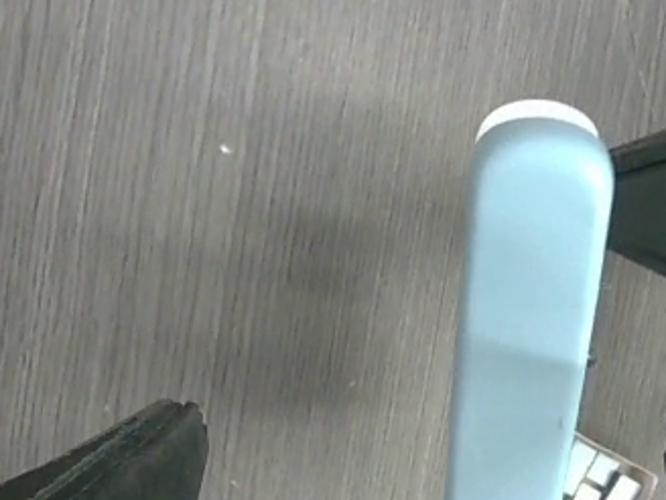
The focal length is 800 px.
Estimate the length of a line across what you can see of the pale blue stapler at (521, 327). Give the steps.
Actual span ~ 2.7 cm
Edge pixels: (460, 322), (589, 334)
Span in pixels = sqrt((589 - 460)**2 + (334 - 322)**2) = 130 px
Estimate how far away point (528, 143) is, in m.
0.149
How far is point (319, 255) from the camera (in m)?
0.278
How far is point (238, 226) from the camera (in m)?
0.267
